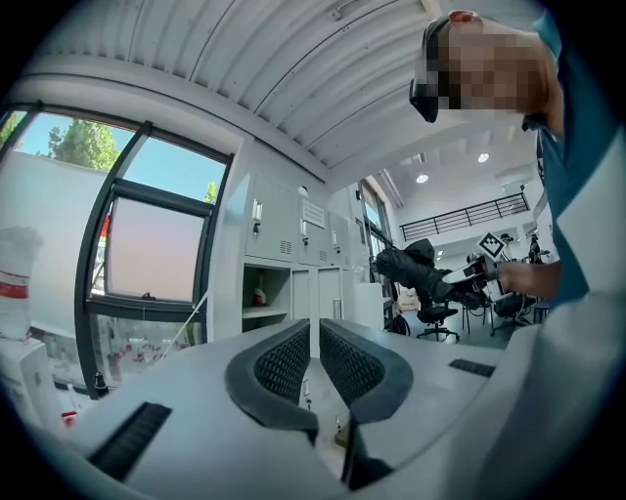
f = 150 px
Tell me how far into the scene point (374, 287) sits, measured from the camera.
around 57.5 inches
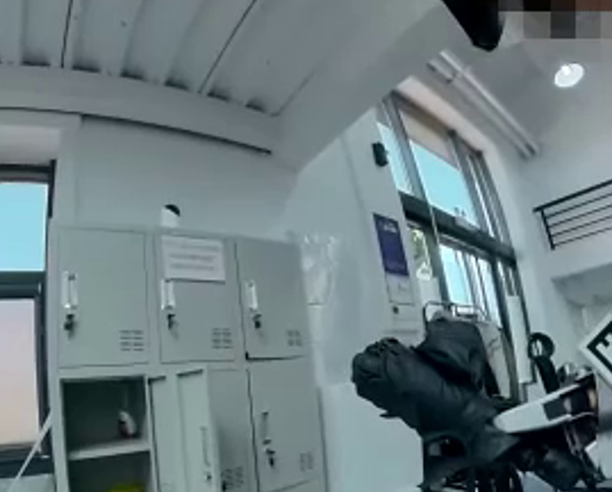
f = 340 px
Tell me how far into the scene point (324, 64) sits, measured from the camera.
around 83.4 inches
